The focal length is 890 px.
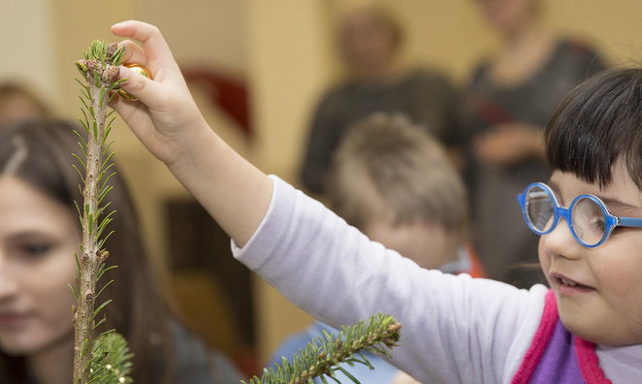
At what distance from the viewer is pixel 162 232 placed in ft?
12.9

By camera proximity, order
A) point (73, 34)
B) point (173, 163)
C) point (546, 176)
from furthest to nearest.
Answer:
1. point (73, 34)
2. point (546, 176)
3. point (173, 163)

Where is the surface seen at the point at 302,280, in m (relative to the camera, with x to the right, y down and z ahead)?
(-0.02, 0.08, 0.76)

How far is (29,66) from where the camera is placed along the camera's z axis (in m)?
3.32

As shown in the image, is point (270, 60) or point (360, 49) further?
point (270, 60)

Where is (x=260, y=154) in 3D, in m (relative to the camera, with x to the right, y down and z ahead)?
(-0.26, -0.16, 3.86)

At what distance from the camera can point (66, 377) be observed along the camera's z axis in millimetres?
1293

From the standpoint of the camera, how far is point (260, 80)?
3.84 m

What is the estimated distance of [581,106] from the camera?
0.77 metres

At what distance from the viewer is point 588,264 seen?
0.73 m

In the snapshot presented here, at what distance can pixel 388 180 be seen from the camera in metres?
1.45

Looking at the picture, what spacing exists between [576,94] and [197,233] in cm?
356

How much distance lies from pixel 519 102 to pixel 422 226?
98 centimetres

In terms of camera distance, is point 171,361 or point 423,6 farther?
point 423,6

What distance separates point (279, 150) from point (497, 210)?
1757mm

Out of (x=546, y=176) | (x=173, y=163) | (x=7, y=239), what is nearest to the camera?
(x=173, y=163)

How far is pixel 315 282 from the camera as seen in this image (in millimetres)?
766

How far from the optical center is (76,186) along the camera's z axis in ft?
4.20

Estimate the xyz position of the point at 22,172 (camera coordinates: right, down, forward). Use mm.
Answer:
(-419, -28, 1273)

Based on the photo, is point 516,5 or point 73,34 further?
point 73,34

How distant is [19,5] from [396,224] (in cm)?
236

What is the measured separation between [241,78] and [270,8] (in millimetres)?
556

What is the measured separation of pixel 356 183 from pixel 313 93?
2313 mm
